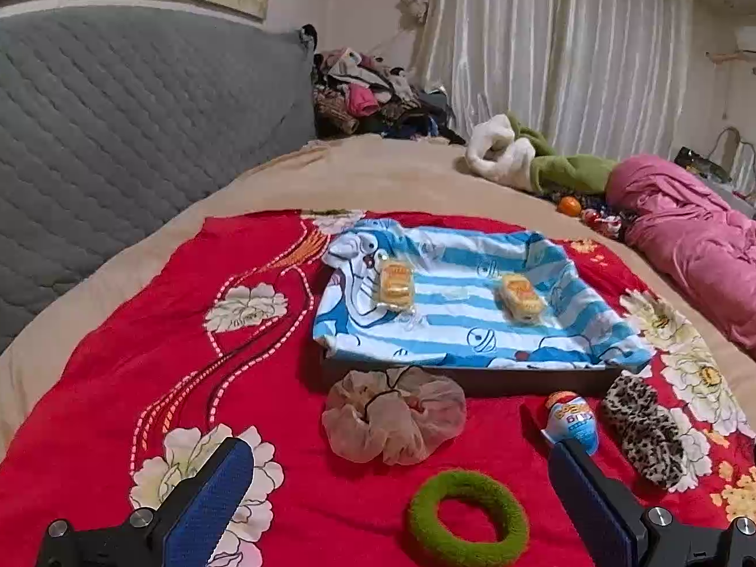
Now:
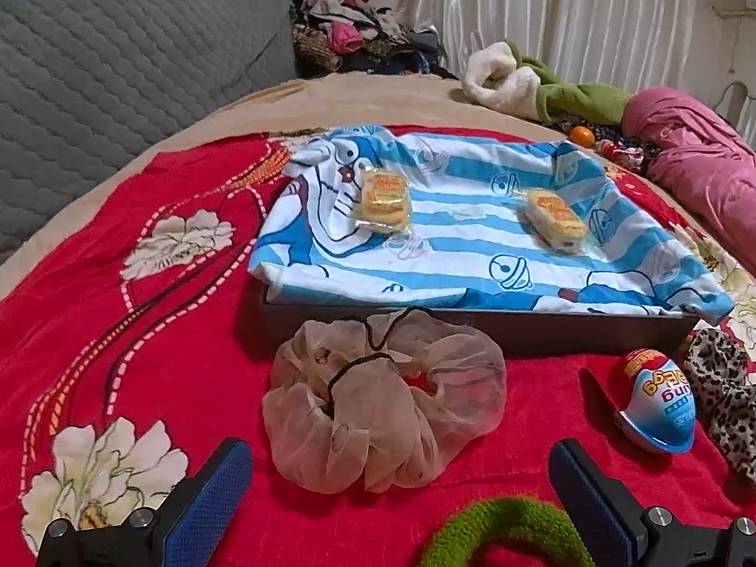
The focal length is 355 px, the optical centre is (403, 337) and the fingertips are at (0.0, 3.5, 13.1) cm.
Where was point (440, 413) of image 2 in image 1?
[426, 423]
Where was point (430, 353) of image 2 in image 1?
[421, 391]
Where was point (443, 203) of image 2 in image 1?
[438, 286]
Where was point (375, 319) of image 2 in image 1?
[390, 371]
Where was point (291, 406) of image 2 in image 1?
[343, 418]
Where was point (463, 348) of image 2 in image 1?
[440, 389]
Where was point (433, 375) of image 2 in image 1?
[422, 403]
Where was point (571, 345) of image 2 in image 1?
[520, 389]
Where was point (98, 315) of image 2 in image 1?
[190, 355]
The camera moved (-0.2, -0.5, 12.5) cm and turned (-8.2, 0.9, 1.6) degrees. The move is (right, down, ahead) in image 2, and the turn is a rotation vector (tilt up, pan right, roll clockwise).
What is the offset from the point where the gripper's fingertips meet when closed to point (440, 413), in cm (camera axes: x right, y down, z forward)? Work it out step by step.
Match in image 1: (426, 423)
Lens distortion: small
With the camera's turn undone = (426, 423) rotated by (8.2, -0.9, -1.6) degrees = (422, 370)
Disparity in y = 370 - 413 = -43 px
Pixels from centre = 370 - 337 = 33 px
Depth = (focal length * move down - pixels from centre * move ahead) / disparity = (355 * (-0.5) - 33 * 12.5) / (-43) = (-177.5 - 412.5) / (-43) = -590 / (-43) = 13.7 cm
Right of the camera = (x - centre x) * depth / focal length = (440 - 403) * 13.7 / 355 = 1.4 cm
Down from the camera = (y - centre y) * depth / focal length = (413 - 337) * 13.7 / 355 = 2.9 cm
From the fingertips = (right, down, depth) - fingertips = (1.4, 2.9, 13.7) - (0.0, 3.5, 13.1) = (1.4, -0.6, 0.6) cm
Would the fingertips close on that exact spot? maybe
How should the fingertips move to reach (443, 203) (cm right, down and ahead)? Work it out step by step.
Match in image 1: (438, 286)
Lens distortion: too large to triangulate
Depth by eye ≈ 32.4 cm
Right of the camera ≈ 3.8 cm
Down from the camera ≈ -12.9 cm
From the fingertips = (right, down, depth) - fingertips = (3.8, -12.9, 32.4) - (0.0, 3.5, 13.1) = (3.8, -16.4, 19.3) cm
Would the fingertips close on that exact spot? no
